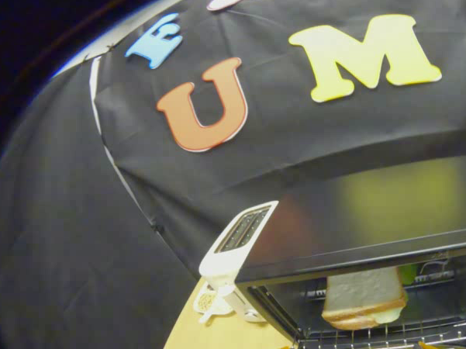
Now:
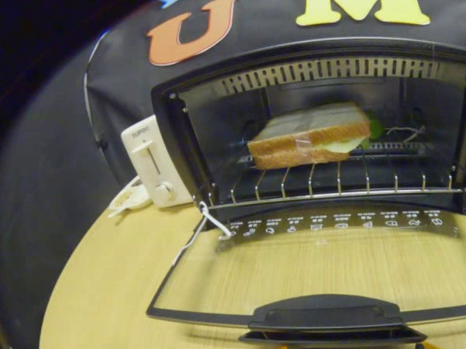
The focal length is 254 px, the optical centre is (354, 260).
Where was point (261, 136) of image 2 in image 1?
[329, 307]
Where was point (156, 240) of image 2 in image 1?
out of view
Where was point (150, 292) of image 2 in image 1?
out of view
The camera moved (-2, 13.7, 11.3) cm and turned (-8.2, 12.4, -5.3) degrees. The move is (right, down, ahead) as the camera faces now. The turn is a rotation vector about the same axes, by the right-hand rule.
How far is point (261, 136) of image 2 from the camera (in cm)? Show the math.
In image 1: (329, 307)
Lens distortion: too large to triangulate
Depth ≈ 19.1 cm
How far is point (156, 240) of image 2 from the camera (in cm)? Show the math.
In image 1: out of view, so can't triangulate
Depth ≈ 24.9 cm
